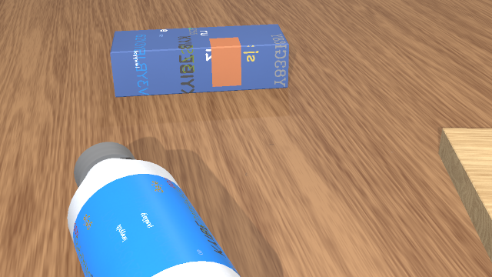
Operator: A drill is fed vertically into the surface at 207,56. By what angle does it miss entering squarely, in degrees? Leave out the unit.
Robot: 90
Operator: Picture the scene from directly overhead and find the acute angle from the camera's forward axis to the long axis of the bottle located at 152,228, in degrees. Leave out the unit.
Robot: 25
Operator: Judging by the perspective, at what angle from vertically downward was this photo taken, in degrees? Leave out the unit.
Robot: 62
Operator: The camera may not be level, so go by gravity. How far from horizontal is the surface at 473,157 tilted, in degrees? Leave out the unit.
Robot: 0
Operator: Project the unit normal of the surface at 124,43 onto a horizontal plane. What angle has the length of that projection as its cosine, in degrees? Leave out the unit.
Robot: 90
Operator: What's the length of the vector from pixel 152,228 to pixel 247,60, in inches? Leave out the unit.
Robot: 9
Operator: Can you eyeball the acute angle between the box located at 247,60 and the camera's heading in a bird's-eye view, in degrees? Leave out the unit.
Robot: 83
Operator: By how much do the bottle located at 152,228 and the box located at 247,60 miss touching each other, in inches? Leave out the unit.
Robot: 5
